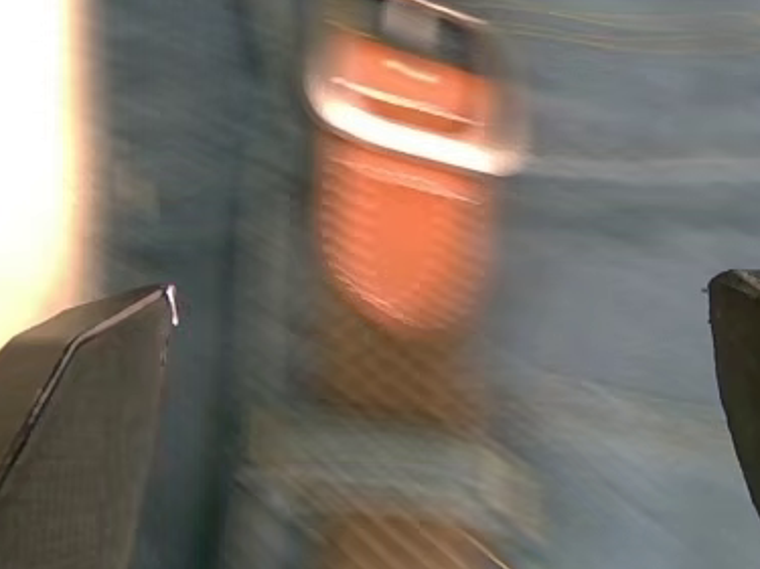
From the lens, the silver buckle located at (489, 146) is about 17 cm away.
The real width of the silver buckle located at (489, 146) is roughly 5 cm.
